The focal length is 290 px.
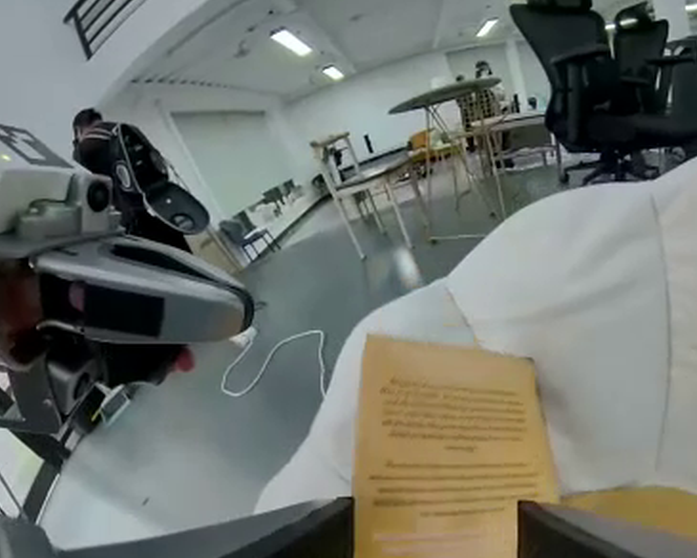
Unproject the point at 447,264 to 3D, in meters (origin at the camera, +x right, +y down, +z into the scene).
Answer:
(0.425, -0.075, 1.231)

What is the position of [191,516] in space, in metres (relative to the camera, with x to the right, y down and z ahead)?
(-0.531, 0.654, 0.677)

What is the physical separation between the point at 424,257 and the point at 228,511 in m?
1.273

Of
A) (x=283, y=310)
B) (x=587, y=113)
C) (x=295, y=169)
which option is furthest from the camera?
(x=295, y=169)

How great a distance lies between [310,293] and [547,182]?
1.750m

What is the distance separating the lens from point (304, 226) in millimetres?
5646

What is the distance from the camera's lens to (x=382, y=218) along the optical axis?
7.689 ft

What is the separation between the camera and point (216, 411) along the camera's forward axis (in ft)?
3.525

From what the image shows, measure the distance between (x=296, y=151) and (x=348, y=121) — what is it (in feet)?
4.461

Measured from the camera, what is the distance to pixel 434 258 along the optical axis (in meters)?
1.331

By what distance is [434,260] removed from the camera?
51.98 inches

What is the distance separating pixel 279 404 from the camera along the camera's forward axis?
0.922 metres

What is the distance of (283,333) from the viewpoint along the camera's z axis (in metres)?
1.352

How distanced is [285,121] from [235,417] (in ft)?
23.627

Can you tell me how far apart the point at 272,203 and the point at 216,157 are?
1333 mm

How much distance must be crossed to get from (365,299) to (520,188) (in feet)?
4.703

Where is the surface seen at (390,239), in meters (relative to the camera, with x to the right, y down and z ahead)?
(0.250, -0.245, 1.817)

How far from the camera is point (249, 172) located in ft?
17.700

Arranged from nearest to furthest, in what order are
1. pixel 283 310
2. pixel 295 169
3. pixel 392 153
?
pixel 283 310, pixel 392 153, pixel 295 169

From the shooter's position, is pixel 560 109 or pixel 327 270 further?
pixel 327 270

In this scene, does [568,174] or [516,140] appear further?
[516,140]

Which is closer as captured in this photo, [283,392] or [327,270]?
[283,392]

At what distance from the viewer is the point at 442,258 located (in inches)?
51.21
